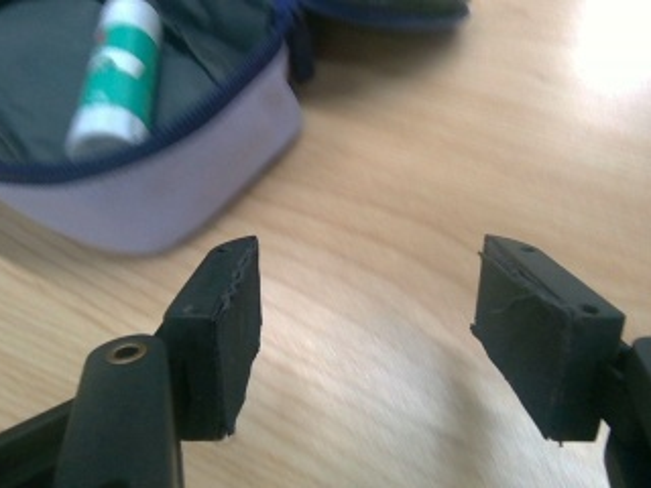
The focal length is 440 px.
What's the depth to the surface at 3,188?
about 13.4 centimetres
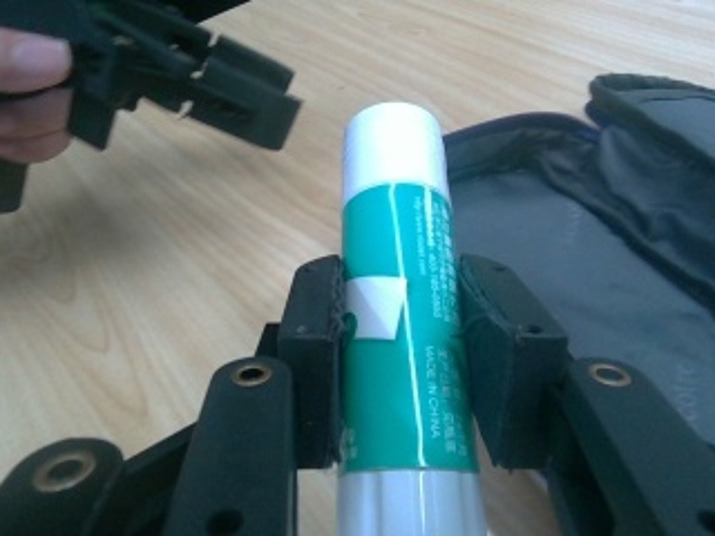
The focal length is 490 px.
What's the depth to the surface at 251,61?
about 23.3 centimetres
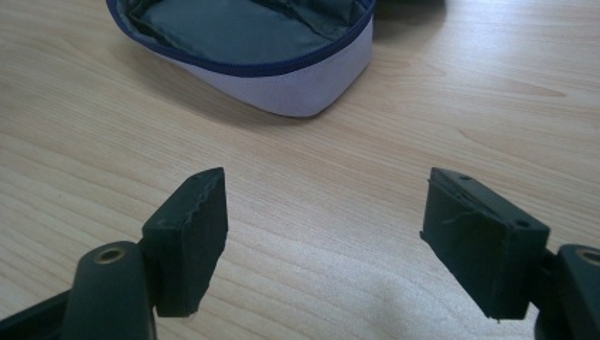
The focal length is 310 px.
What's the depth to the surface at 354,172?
about 17.9 centimetres
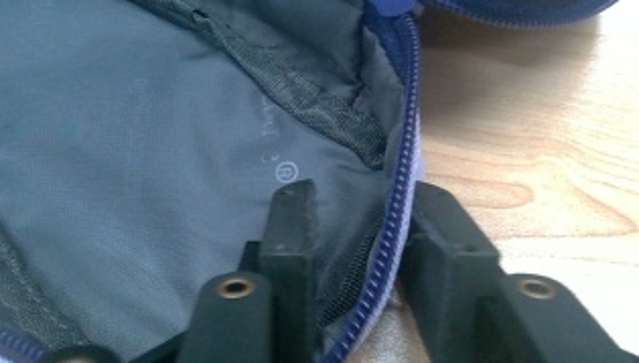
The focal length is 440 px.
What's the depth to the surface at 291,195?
about 9.2 centimetres
